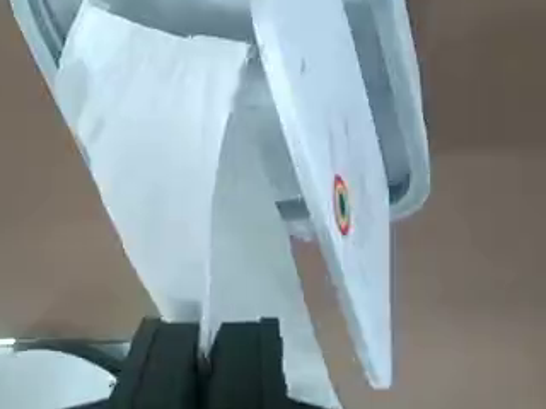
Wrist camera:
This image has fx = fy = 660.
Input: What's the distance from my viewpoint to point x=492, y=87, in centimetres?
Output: ~37.0 centimetres.
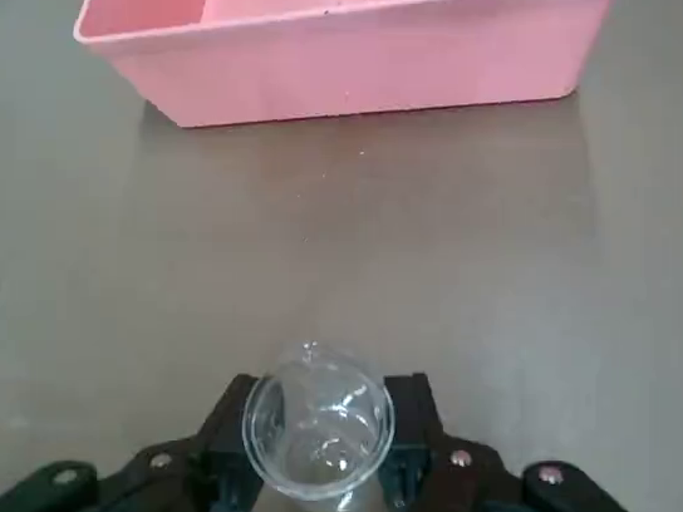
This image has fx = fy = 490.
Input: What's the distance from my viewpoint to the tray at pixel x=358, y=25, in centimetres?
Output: ~26.7 centimetres.
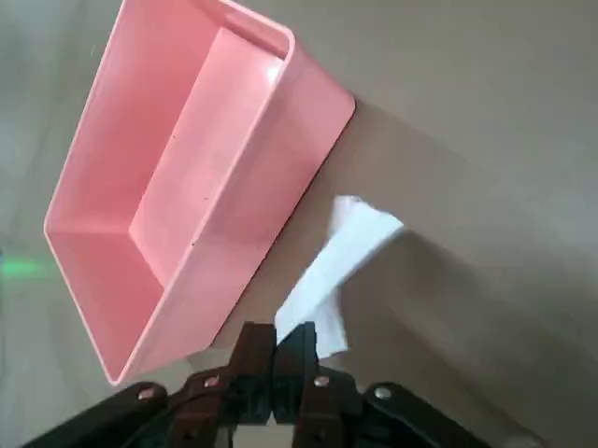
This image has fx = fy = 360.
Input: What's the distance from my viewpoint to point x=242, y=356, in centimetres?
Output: ~11.9 centimetres.
